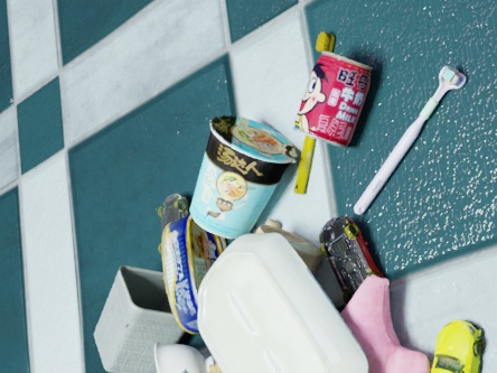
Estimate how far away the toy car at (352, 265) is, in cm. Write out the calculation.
Opposite edges: (328, 221), (360, 284)
Physical size across the line of sight ≈ 7.8 cm
Size in pixels = √((360 - 328)² + (284 - 221)²) = 71 px
Focal length ≈ 1030 px
Distance = focal length × physical size / size in pixels = 1030 × 7.8 / 71 = 113.2 cm
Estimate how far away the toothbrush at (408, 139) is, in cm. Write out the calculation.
Opposite edges: (461, 70), (352, 210)
Physical size across the line of sight ≈ 18.9 cm
Size in pixels = √((461 - 352)² + (210 - 70)²) = 177 px
Distance = focal length × physical size / size in pixels = 1030 × 18.9 / 177 = 110.0 cm
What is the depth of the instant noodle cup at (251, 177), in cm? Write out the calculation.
Opposite edges: (260, 122), (227, 239)
Physical size across the line of sight ≈ 14.5 cm
Size in pixels = √((260 - 227)² + (239 - 122)²) = 122 px
Distance = focal length × physical size / size in pixels = 1030 × 14.5 / 122 = 122.4 cm
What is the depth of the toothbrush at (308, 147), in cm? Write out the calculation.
Opposite edges: (327, 32), (302, 194)
Physical size across the line of sight ≈ 19.1 cm
Size in pixels = √((327 - 302)² + (194 - 32)²) = 164 px
Distance = focal length × physical size / size in pixels = 1030 × 19.1 / 164 = 120.0 cm
